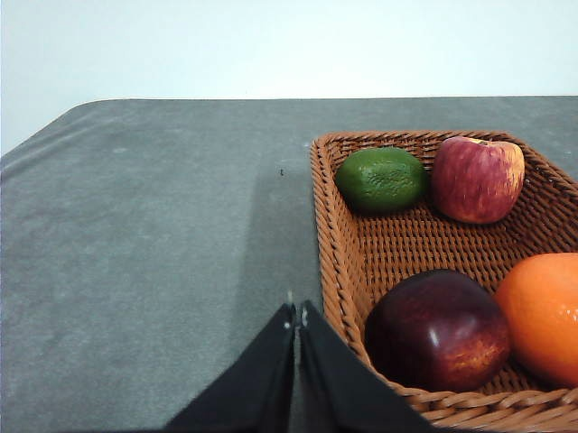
d(point 292,203, point 215,188) (centimetres)	9.1
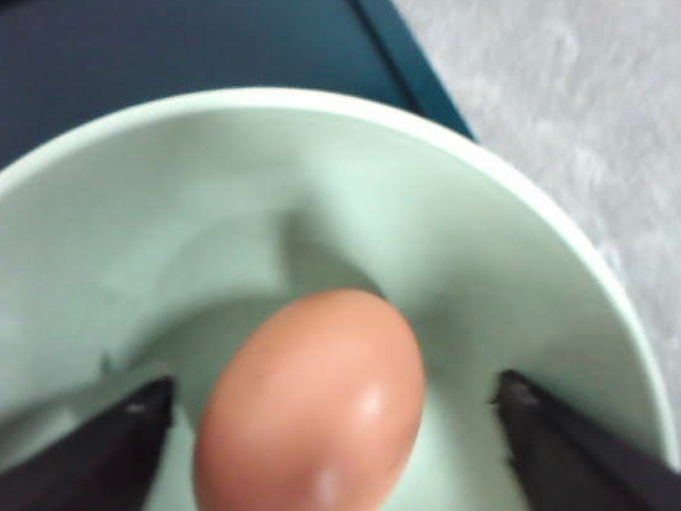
d(point 275,303, point 332,253) (centimetres)	2.1
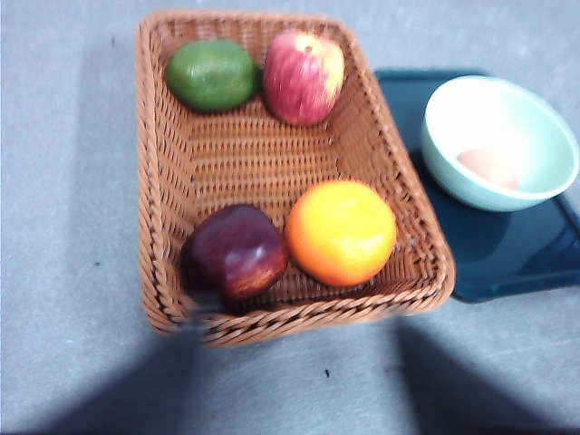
d(point 172,369, point 535,337) (centimetres)	32.9
